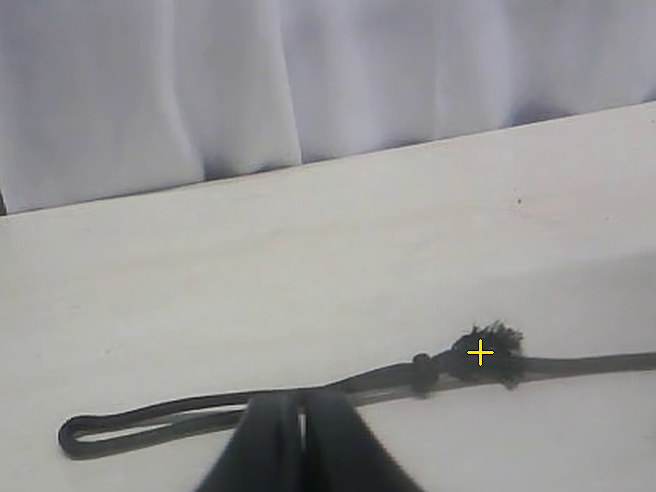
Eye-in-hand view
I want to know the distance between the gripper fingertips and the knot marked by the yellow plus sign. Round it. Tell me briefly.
Roughly 33cm.

